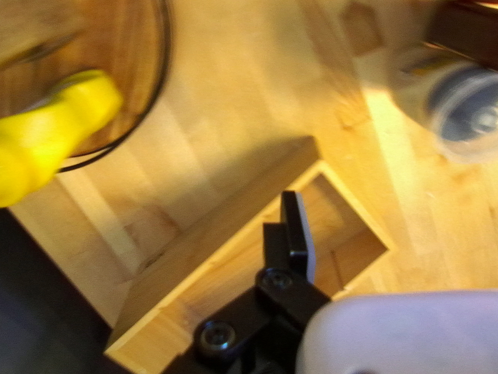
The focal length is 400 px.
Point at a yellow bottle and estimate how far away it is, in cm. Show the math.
Position in the image: (7, 164)
Edges: (12, 115), (51, 178)
Size in pixels = √((51 − 12)² + (178 − 115)²) = 74 px
Physical size ≈ 4.2 cm
Distance = focal length × physical size ÷ size in pixels = 400 × 4.2 ÷ 74 = 22.7 cm
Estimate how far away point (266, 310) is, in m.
0.101
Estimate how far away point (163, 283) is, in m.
0.377
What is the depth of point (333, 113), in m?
0.372
